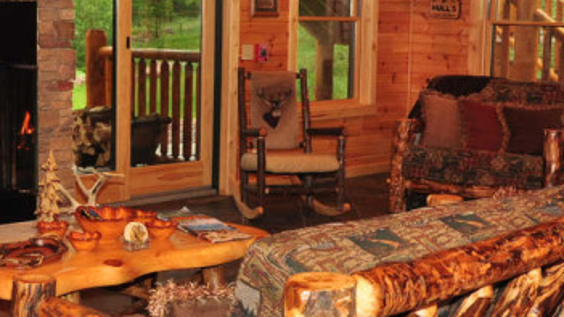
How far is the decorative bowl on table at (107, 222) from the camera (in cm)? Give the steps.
Edges: (74, 215), (132, 215)
True size ~ 22.8 cm
Apparent size = 132 - 74 = 58 px
Focal length ~ 1030 px
Distance = focal length * true size / apparent size = 1030 * 22.8 / 58 = 404.9 cm
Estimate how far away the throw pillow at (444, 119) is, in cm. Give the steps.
Edges: (439, 92), (442, 149)
True size ~ 36.9 cm
Apparent size = sqrt((442 - 439)**2 + (149 - 92)**2) = 57 px
Distance = focal length * true size / apparent size = 1030 * 36.9 / 57 = 666.8 cm
